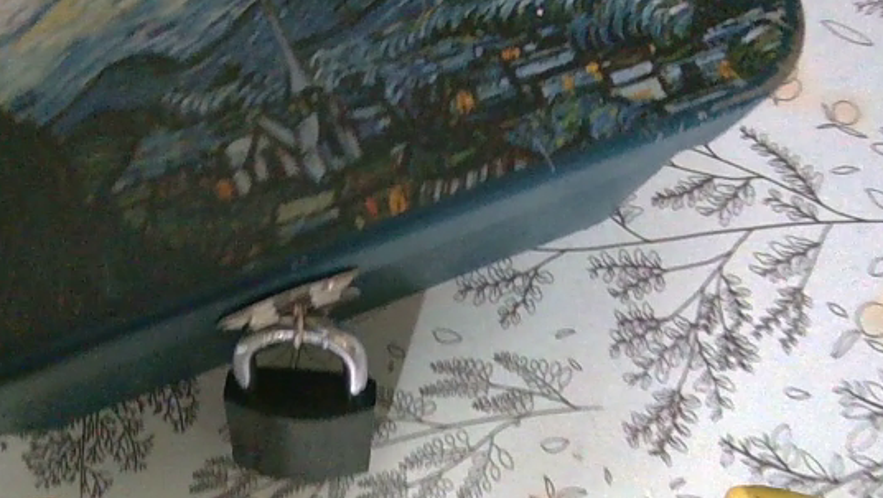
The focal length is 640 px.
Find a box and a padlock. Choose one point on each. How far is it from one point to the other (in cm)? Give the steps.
Box: pixel (140, 116), depth ~ 9.2 cm
Padlock: pixel (299, 422), depth ~ 12.9 cm
Gap in the image plane ~ 5.4 cm
Depth gap = 12.9 - 9.2 = 3.7 cm
Distance = sqrt(gap in the image plane**2 + depth gap**2) = sqrt(5.4**2 + 3.7**2) = 6.5 cm
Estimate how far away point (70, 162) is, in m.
0.09
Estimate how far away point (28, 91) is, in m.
0.09
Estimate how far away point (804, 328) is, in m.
0.16
